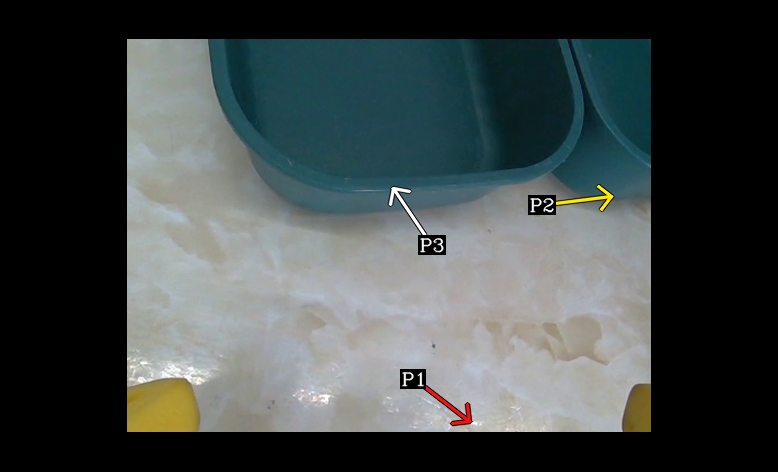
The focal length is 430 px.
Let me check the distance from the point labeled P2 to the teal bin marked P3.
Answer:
160 millimeters
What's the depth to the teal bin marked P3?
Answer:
162 millimeters
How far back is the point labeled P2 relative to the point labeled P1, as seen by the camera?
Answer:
42 millimeters
